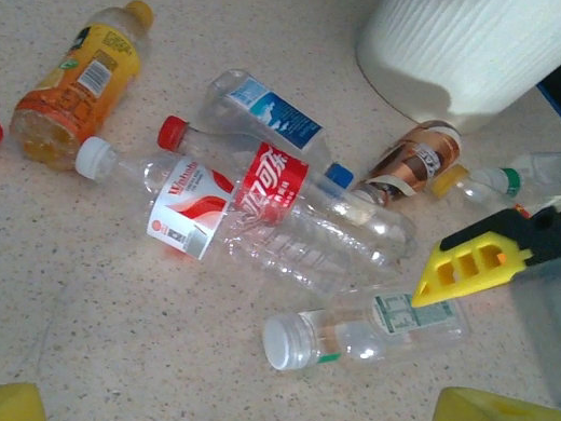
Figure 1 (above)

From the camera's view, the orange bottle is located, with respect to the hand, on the left.
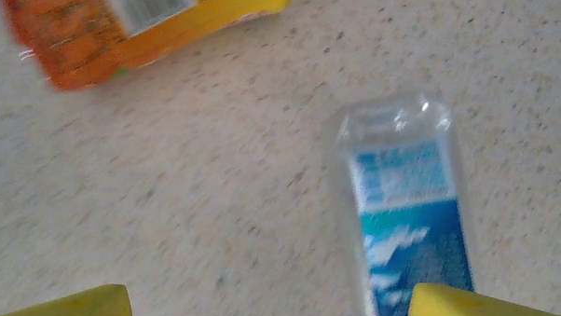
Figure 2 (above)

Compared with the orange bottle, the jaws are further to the right in the image.
